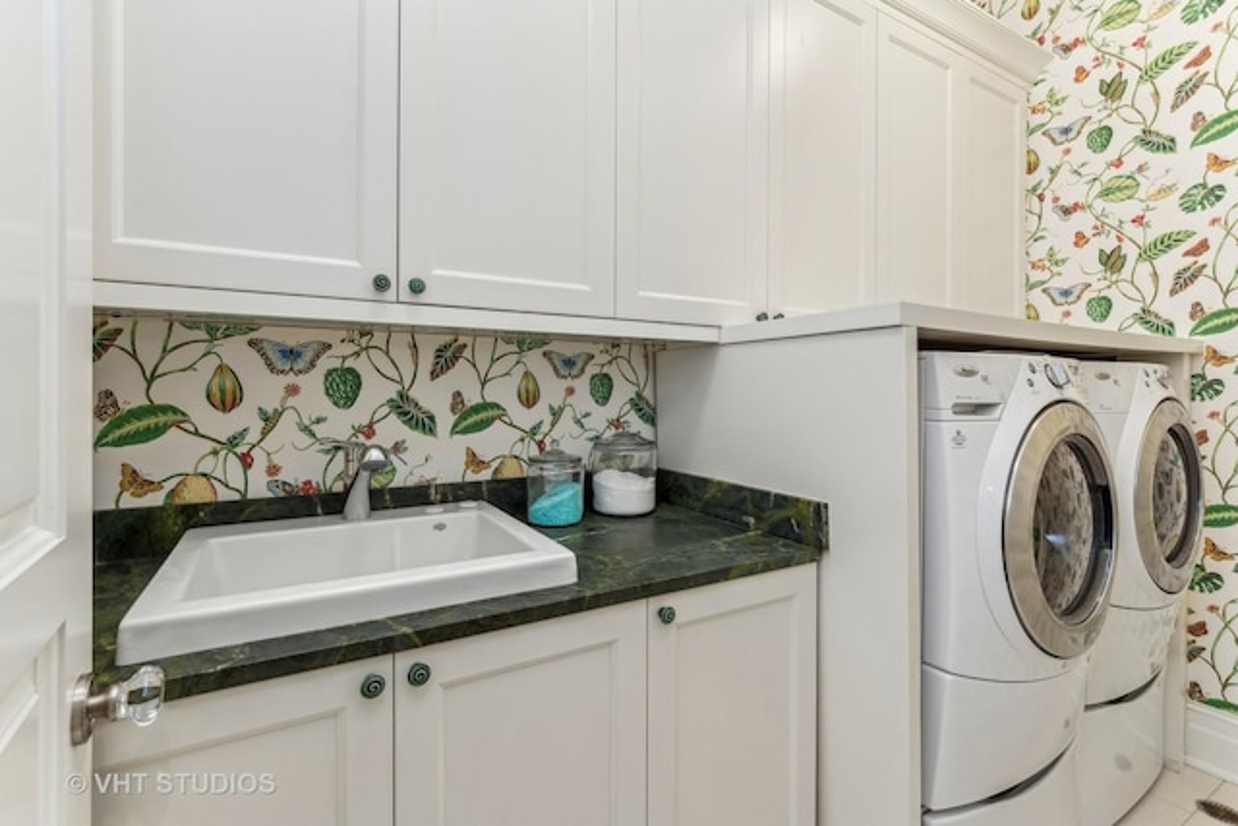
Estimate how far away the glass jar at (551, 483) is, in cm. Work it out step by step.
Endpoints: (554, 448), (554, 527)
Real size ≈ 21.4 cm
Size in pixels = 527 - 448 = 79 px
Focal length ≈ 570 px
Distance from the camera = focal length × real size / size in pixels = 570 × 21.4 / 79 = 154.4 cm
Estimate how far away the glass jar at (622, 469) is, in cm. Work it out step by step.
Endpoints: (622, 432), (622, 517)
Real size ≈ 24.7 cm
Size in pixels = 517 - 432 = 85 px
Distance from the camera = focal length × real size / size in pixels = 570 × 24.7 / 85 = 165.6 cm
